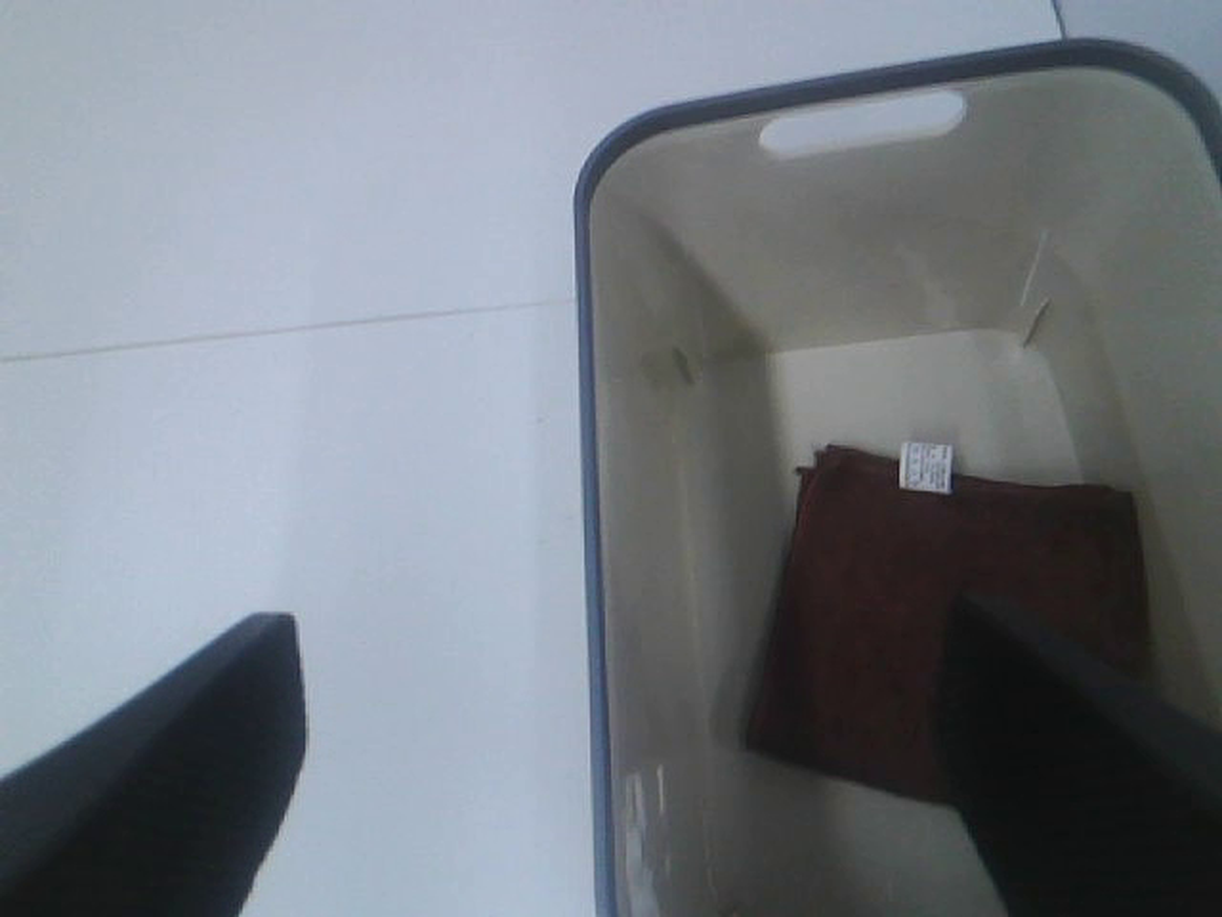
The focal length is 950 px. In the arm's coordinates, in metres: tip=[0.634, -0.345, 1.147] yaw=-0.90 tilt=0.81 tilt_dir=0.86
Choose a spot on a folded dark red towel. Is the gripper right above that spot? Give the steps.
Folded dark red towel: at (917, 612)
Spot straight below the gripper: (747, 814)
Gap right in the picture ≈ 0.094 m
Gap up in the picture ≈ 0.094 m
Picture right, in the arm's axes = (cos(yaw), sin(yaw)) = (cos(-0.90), sin(-0.90)) = (0.622, -0.783)
Picture up, in the arm's axes = (-sin(yaw), cos(yaw)) = (0.783, 0.622)
Move = gap right × picture right + gap up × picture up = 0.094 × (0.622, -0.783) + 0.094 × (0.783, 0.622) = (0.132, -0.015) m
Goal = tip + move = (0.634, -0.345) + (0.132, -0.015) = (0.766, -0.360) m
Distance to move = √(0.132² + (-0.015)²) = 0.133 m
Lined up (within 0.02 m)? 0.133 ≥ 0.02, so no
